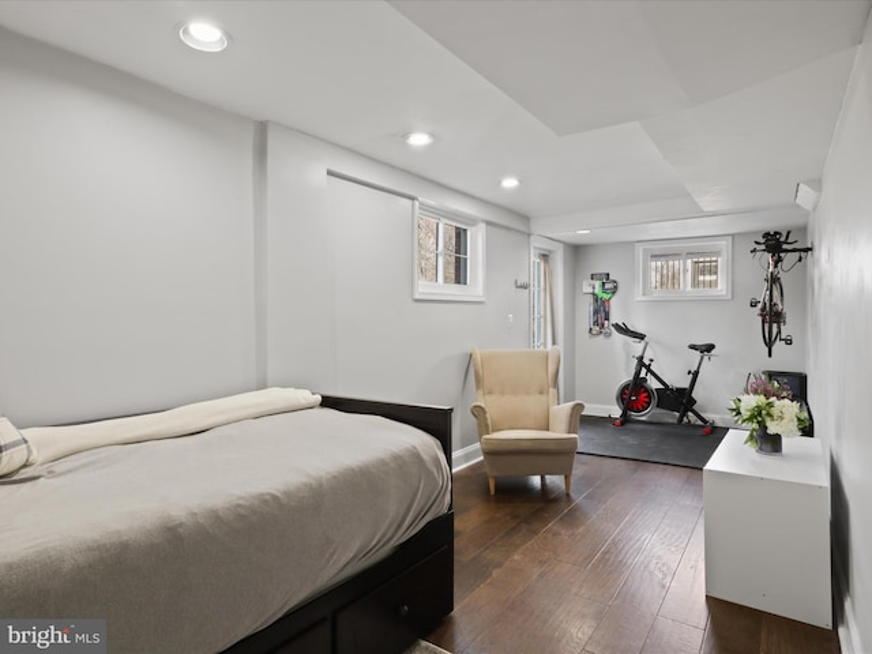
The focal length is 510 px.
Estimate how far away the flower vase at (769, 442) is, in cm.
244.7
